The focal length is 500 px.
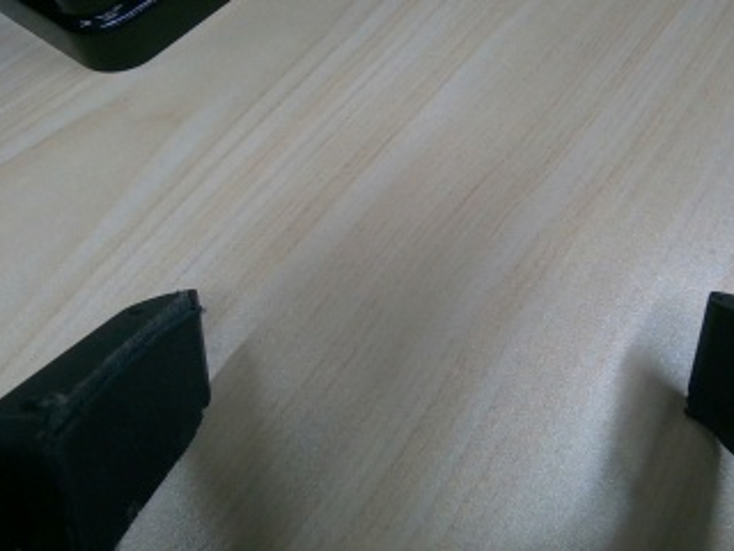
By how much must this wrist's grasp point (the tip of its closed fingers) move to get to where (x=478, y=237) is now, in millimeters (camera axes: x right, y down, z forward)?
(8, -16, 4)

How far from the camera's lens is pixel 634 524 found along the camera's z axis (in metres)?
0.088

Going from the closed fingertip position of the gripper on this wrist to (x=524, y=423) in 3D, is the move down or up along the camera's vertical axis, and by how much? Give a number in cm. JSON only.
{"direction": "down", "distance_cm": 2.2}

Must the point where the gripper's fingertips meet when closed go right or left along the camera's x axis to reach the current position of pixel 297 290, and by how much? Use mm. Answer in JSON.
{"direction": "left", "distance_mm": 34}

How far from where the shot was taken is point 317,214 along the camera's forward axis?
0.398ft

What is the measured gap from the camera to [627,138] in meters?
0.126

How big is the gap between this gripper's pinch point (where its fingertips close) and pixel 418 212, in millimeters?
25

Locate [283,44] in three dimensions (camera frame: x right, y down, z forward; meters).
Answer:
(-0.024, -0.067, 0.147)

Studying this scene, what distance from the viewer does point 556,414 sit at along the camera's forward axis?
0.098 m

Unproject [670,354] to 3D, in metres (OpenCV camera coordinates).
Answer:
(0.065, 0.017, 0.101)

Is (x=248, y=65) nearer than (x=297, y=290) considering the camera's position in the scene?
No

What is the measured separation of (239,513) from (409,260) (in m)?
0.062

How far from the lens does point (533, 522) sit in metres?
0.090

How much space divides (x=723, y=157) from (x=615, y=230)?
1.55 inches

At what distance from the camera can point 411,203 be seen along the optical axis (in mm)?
121

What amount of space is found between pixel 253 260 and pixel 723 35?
0.151m

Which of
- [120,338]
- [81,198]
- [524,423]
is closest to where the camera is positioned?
[120,338]

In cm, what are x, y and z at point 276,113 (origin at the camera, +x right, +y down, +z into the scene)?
(-2.4, -4.3, 13.6)

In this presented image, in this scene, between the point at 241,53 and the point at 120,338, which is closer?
the point at 120,338

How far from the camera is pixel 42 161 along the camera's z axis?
13.2 centimetres

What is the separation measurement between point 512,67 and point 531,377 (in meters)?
0.089

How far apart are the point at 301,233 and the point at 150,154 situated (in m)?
0.047

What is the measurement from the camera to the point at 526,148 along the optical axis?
0.127 metres

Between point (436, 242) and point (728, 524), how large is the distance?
0.080 metres

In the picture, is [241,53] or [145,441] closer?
[145,441]

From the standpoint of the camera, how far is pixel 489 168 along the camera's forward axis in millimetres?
124

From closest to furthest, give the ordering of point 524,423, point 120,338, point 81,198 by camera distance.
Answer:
point 120,338 → point 524,423 → point 81,198
